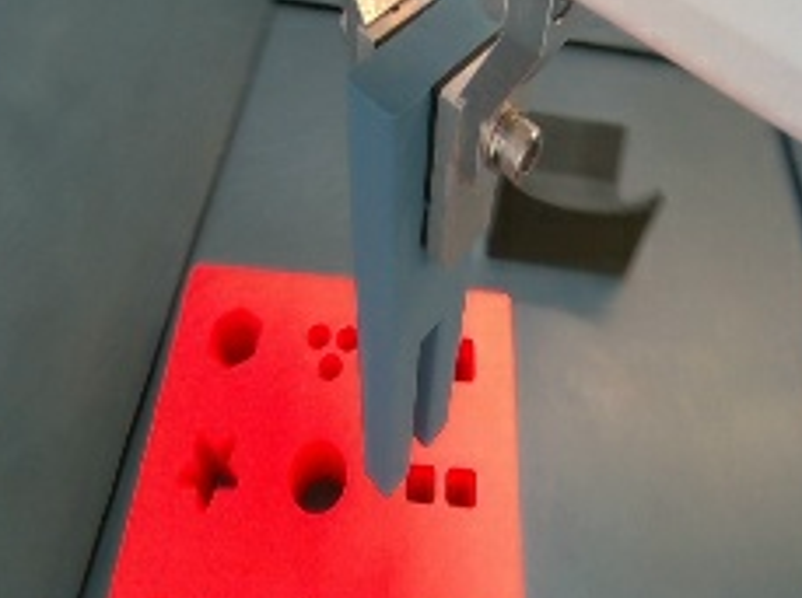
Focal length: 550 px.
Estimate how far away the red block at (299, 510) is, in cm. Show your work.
Real size ~ 22.4 cm
Endpoints: (134, 510), (516, 510)
Apparent size = 516 - 134 = 382 px
Distance = focal length * real size / apparent size = 550 * 22.4 / 382 = 32.3 cm
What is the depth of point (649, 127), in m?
0.537
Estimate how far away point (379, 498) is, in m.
0.326
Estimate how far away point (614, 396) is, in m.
0.414
